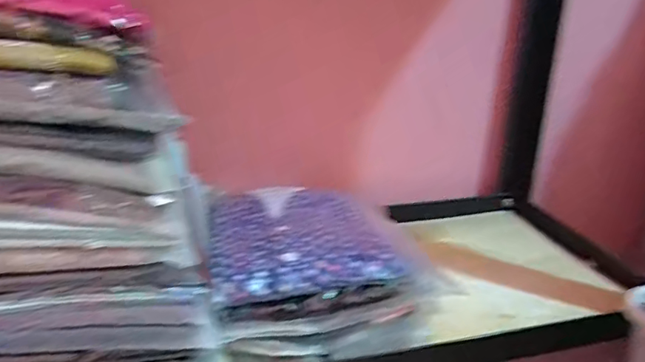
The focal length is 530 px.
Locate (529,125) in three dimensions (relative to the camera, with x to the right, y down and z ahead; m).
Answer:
(0.394, -0.106, 1.000)

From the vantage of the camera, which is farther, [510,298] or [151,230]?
[510,298]

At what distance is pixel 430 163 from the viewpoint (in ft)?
3.794

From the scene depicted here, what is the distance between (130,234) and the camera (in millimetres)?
483

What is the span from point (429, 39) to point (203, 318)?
2.515ft

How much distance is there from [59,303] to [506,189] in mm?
872

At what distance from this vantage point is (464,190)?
1.136 m

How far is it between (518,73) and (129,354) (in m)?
0.807

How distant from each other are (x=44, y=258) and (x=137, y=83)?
18.1 cm

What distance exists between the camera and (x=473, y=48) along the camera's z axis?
39.80 inches

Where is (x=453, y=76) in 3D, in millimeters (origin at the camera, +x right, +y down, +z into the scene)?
(265, -212, 1068)

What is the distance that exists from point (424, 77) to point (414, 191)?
254mm

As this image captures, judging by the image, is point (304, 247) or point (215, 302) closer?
point (215, 302)

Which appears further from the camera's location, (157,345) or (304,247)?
(304,247)

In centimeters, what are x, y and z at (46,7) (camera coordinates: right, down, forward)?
(-24.4, -15.4, 46.6)

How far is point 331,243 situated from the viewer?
2.139ft

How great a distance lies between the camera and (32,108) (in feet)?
1.496

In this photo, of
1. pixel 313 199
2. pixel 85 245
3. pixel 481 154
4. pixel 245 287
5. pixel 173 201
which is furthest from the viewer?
pixel 481 154

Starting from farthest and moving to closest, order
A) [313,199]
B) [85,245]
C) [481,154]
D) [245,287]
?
1. [481,154]
2. [313,199]
3. [245,287]
4. [85,245]

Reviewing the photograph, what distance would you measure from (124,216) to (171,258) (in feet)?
0.196

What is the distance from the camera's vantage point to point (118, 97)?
487 mm

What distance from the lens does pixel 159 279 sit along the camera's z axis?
20.37 inches

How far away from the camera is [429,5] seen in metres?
1.050
